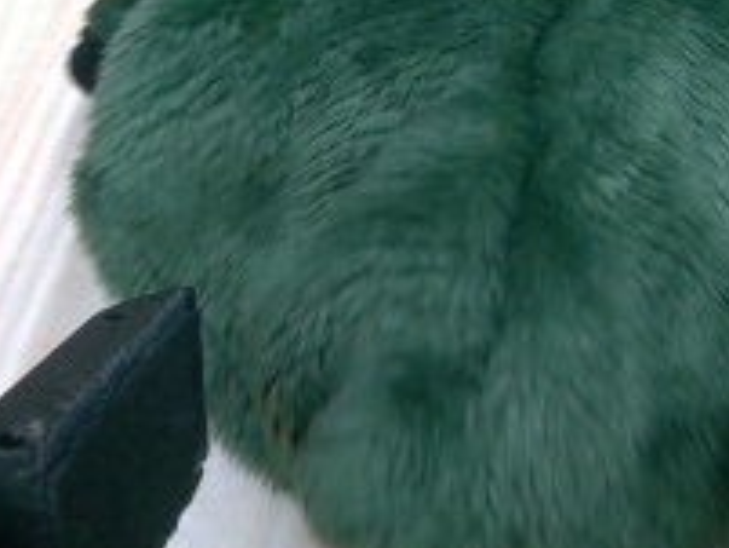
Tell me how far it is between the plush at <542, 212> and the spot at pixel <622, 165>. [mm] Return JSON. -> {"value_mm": 14}
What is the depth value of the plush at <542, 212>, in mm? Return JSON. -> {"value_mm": 110}
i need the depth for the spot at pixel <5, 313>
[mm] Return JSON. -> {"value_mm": 172}
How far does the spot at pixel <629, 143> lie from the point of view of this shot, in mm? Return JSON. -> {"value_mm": 112}
